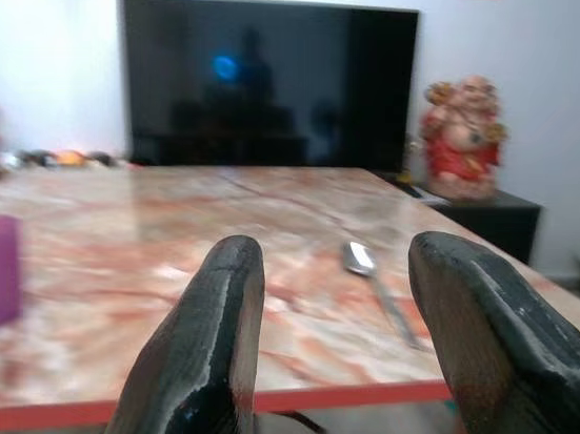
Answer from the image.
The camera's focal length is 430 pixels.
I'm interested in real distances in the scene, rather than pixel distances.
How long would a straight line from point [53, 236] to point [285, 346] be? 15.1 in
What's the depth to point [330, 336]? 13.3 in
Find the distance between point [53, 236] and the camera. 21.6 in
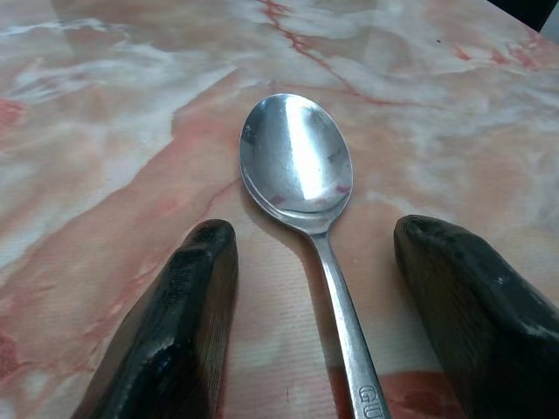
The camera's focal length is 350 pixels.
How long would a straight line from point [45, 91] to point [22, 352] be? 5.2 in
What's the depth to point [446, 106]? 6.8 in
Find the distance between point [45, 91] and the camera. 6.6 in
